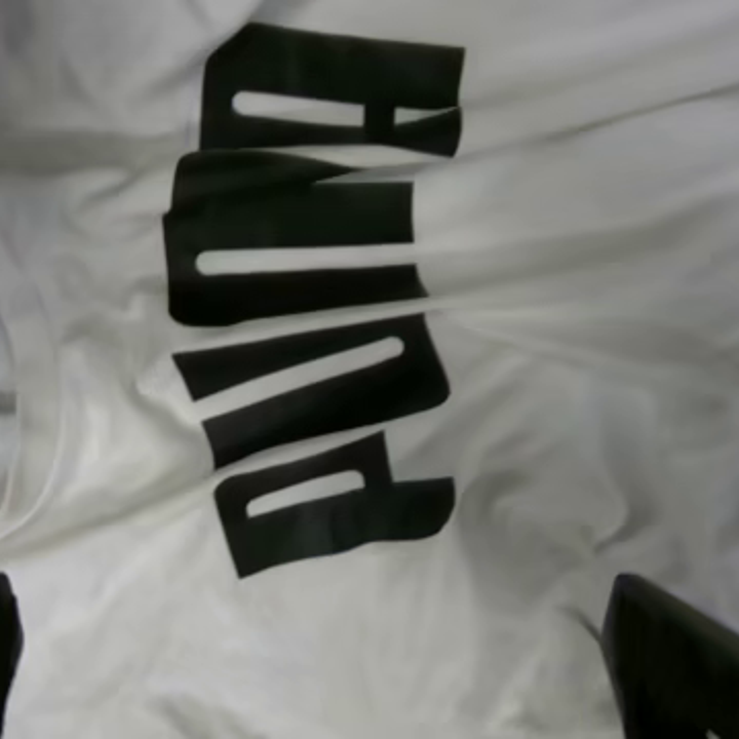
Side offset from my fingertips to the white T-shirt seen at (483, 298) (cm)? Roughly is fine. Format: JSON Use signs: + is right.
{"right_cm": 6}
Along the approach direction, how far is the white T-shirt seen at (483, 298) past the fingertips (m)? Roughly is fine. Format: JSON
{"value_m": 0.15}
